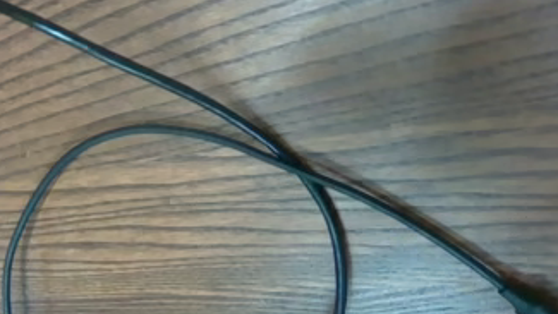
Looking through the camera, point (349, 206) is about 9.4 inches away.
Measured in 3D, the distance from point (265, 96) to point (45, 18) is 4.3 inches.
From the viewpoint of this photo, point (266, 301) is 10.5 inches away.
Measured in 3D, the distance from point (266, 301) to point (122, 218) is 3.2 inches.
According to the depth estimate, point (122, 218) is 10.8 inches from the camera.
